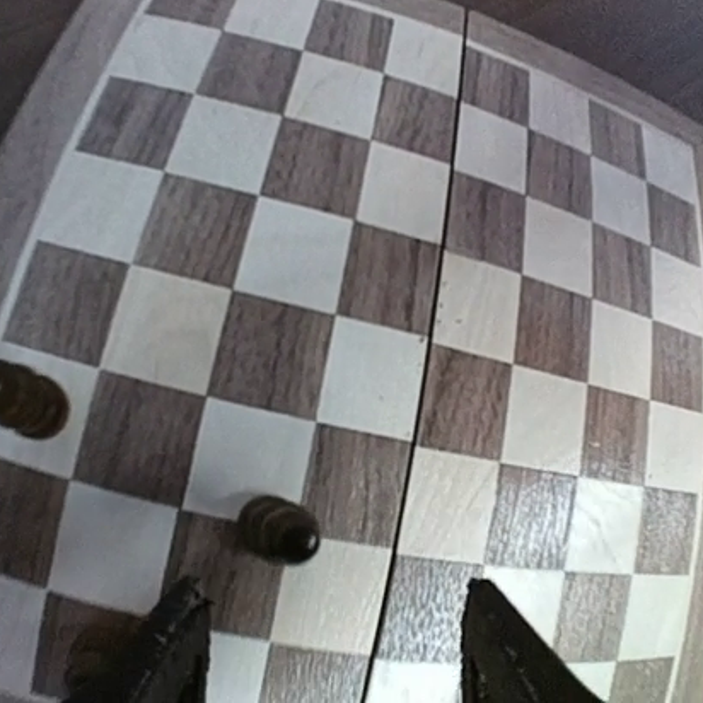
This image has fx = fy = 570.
Q: Is the fingertip distance to the checked wooden board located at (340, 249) shorter than 2 inches? True or false?
A: False
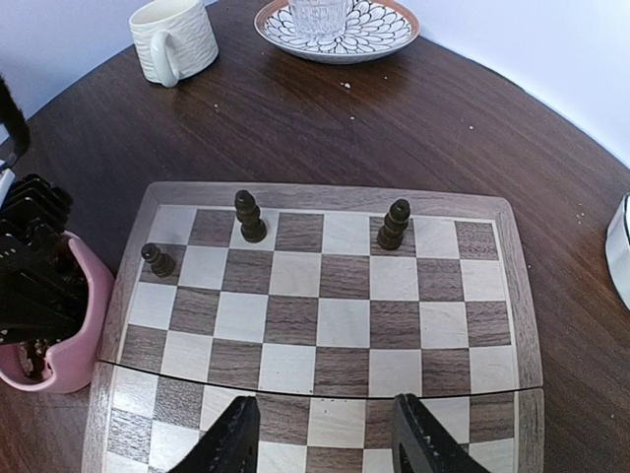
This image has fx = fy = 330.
Q: Is the fingertip distance to the checked wooden board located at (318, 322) shorter than 8.9 inches? True or false?
A: True
